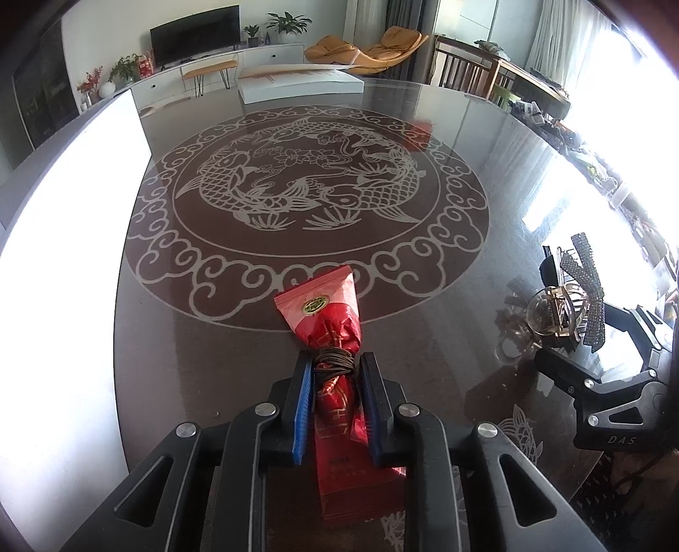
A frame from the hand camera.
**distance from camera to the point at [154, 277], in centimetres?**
14.6 centimetres

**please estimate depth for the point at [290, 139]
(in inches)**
9.4 inches

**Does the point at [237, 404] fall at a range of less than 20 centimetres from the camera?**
Yes

